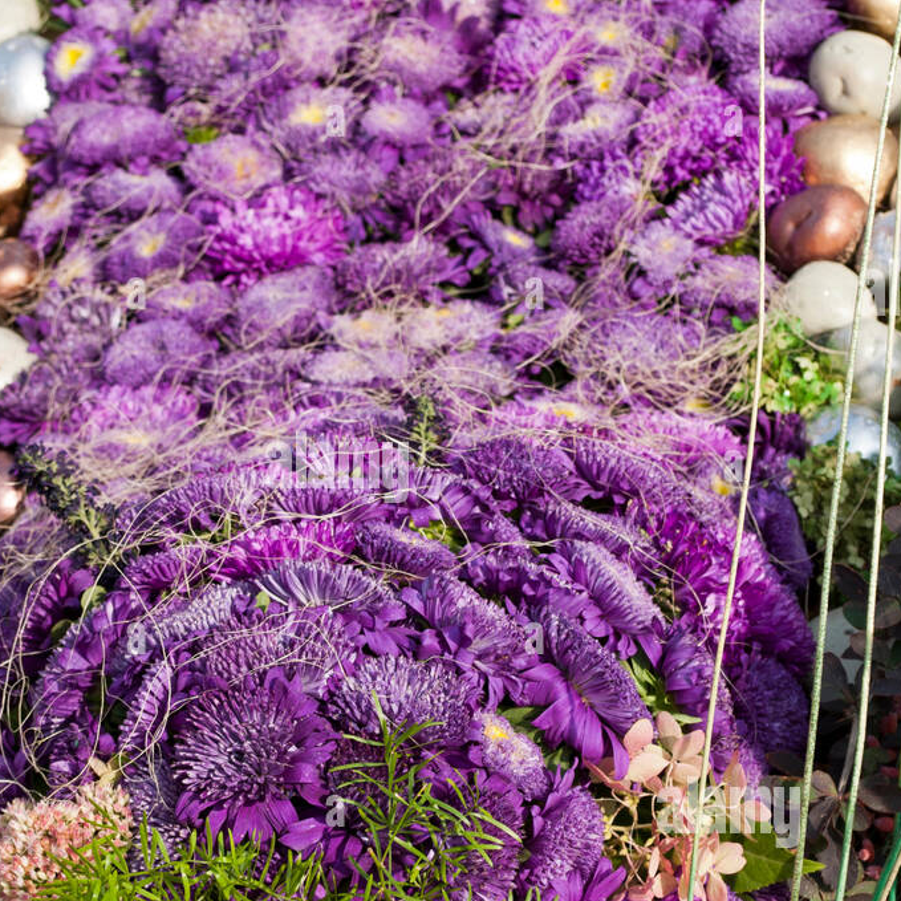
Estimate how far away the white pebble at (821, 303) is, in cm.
302.5
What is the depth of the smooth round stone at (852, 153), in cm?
319.9
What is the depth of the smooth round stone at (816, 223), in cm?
310.7
